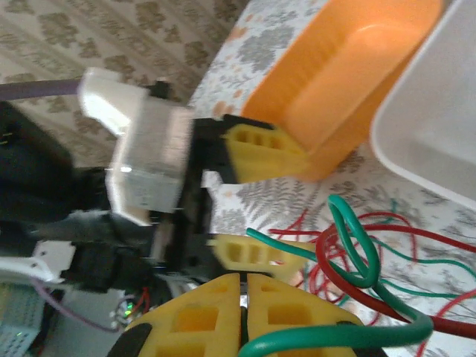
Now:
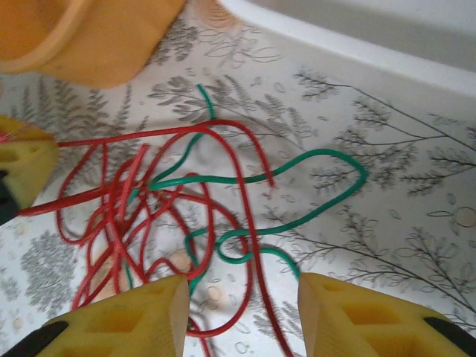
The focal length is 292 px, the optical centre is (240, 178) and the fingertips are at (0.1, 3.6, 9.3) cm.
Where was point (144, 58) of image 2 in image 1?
[331, 169]
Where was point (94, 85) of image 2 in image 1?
[302, 179]
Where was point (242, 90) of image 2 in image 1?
[386, 194]
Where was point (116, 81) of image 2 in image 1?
[313, 178]
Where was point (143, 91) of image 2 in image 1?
[327, 186]
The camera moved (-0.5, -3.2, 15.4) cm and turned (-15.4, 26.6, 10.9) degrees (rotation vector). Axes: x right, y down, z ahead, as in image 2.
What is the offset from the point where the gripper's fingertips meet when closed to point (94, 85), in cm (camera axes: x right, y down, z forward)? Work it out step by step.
Match in image 1: (302, 179)
Lens distortion: small
With the camera's turn undone = (302, 179) rotated by (15.4, -26.6, -10.9) degrees = (155, 98)
Shift in x = 155 - 94 = 61 px
Pixels from centre = 155 - 240 = -85 px
Depth = (focal length * move right - pixels from centre * move ahead) / shift = (292 * (-0.5) - (-85) * 15.4) / 61 = (-146 - (-1309)) / 61 = 1163 / 61 = 19.1 cm
Right of the camera = (x - centre x) * depth / focal length = (94 - 240) * 19.1 / 292 = -9.6 cm
Down from the camera = (y - centre y) * depth / focal length = (85 - 178) * 19.1 / 292 = -6.1 cm
From the fingertips = (right, down, depth) - fingertips = (-9.6, -6.1, 19.1) - (0.1, 3.6, 9.3) = (-9.7, -9.7, 9.8) cm
If I closed now, would that point be between the fingertips? no
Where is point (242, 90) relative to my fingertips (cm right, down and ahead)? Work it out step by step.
Match in image 1: (386, 194)
Lens distortion: small
With the camera's turn undone = (386, 194) rotated by (15.4, -26.6, -10.9) degrees = (235, 103)
Shift in y = 103 - 90 = 13 px
Pixels from centre = 103 - 178 = -75 px
Depth = (focal length * move down - pixels from centre * move ahead) / shift = (292 * (-3.2) - (-75) * 15.4) / 13 = (-934.4 - (-1155)) / 13 = 220.6 / 13 = 17.0 cm
Right of the camera = (x - centre x) * depth / focal length = (242 - 240) * 17.0 / 292 = 0.1 cm
Down from the camera = (y - centre y) * depth / focal length = (90 - 178) * 17.0 / 292 = -5.1 cm
From the fingertips = (right, down, depth) - fingertips = (0.1, -5.1, 17.0) - (0.1, 3.6, 9.3) = (0.0, -8.7, 7.7) cm
If I closed now, would that point be between the fingertips? no
